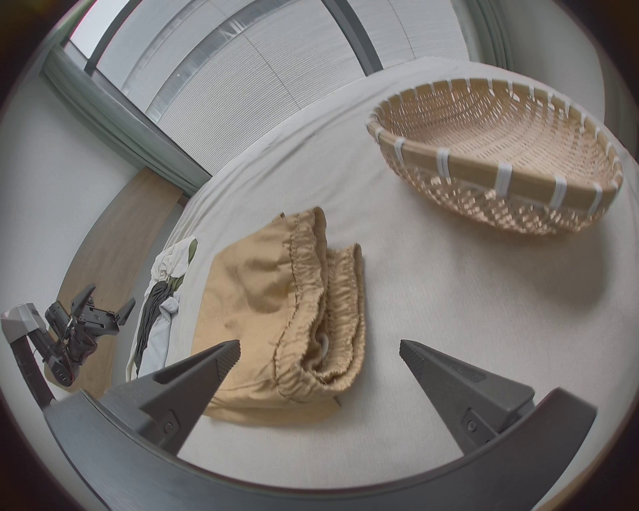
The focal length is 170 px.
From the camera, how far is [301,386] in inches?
3.32

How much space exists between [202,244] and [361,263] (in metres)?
0.496

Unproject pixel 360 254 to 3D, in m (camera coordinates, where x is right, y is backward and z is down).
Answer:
(0.040, -0.160, -0.002)

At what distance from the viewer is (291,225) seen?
7.34 inches

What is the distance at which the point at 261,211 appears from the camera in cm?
33.9

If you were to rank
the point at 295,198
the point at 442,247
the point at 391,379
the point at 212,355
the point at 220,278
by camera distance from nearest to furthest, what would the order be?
1. the point at 212,355
2. the point at 391,379
3. the point at 442,247
4. the point at 220,278
5. the point at 295,198

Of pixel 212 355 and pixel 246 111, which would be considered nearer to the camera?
pixel 212 355

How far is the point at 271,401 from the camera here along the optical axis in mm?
86

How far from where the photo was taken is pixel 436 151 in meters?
0.077

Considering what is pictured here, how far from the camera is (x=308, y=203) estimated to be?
263 mm

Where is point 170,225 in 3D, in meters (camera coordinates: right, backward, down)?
(-1.089, -1.011, -0.221)

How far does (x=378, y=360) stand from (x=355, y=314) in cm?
4.1

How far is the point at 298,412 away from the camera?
0.375 ft

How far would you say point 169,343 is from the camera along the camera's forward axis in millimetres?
321

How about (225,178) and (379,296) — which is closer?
(379,296)

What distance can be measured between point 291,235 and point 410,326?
0.136m

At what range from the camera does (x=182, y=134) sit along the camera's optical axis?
2.846 feet

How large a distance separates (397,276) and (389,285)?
0.010 metres

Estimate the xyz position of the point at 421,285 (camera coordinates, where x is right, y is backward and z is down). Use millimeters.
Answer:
(82, -124, 24)

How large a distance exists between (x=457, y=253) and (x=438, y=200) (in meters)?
0.046

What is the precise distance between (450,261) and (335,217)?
0.139 m

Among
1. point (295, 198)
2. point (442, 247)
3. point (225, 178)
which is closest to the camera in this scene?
point (442, 247)

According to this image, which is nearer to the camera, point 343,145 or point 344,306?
point 344,306
